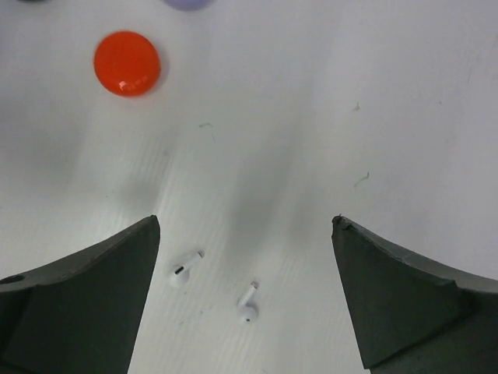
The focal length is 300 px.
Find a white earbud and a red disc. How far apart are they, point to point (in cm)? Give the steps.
White earbud: pixel (180, 273), depth ≈ 23.5 cm
Red disc: pixel (127, 62), depth ≈ 22.3 cm
Offset in the image plane ≈ 16.3 cm
Depth offset = 23.5 - 22.3 = 1.2 cm
Distance = sqrt(offset in the image plane^2 + depth offset^2) = sqrt(16.3^2 + 1.2^2) = 16.3 cm
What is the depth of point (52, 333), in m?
0.067
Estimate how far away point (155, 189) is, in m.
0.244
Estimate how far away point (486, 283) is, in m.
0.070
